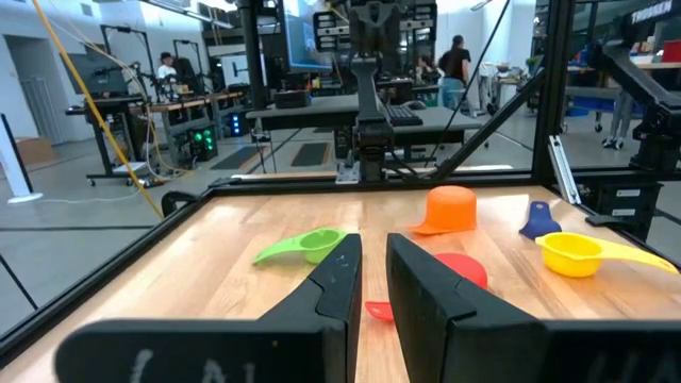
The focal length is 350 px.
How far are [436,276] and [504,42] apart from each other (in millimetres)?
6067

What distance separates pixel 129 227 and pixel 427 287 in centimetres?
345.4

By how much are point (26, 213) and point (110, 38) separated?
8.674 feet

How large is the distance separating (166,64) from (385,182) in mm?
5278

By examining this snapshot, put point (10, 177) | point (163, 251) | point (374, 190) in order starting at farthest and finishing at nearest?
point (10, 177) → point (374, 190) → point (163, 251)

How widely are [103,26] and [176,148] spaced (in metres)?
1.84

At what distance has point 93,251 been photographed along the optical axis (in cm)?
254.9

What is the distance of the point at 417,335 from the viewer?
0.256 feet

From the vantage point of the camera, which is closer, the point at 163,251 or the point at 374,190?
the point at 163,251

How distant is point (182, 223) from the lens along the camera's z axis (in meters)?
0.65

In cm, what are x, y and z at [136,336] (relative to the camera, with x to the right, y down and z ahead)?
(-2.1, 1.4, 3.5)

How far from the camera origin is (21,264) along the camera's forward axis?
2423 millimetres

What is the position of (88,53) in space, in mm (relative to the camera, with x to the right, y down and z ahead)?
(-3058, -1697, 4090)

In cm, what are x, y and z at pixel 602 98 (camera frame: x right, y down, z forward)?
(363.7, -135.8, 478.6)

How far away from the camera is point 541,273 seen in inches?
16.77

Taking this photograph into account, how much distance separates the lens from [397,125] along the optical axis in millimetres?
1181

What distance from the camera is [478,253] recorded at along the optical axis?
1.586ft

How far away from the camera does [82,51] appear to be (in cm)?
443.3

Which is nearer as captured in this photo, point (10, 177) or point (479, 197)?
point (479, 197)

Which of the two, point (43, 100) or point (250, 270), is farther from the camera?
point (43, 100)

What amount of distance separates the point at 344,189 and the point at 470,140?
29.0 centimetres

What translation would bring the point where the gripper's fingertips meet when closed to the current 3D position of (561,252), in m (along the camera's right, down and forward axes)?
(0.250, 0.050, 0.299)

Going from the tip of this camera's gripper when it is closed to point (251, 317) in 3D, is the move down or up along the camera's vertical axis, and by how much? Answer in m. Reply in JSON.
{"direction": "down", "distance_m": 0.117}

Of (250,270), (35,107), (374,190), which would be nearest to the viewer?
(250,270)

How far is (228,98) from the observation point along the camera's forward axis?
19.741 ft

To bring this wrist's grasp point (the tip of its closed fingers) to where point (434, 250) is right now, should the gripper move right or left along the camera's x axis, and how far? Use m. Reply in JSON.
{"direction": "right", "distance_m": 0.122}

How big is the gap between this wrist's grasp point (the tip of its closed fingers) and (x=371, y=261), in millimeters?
382
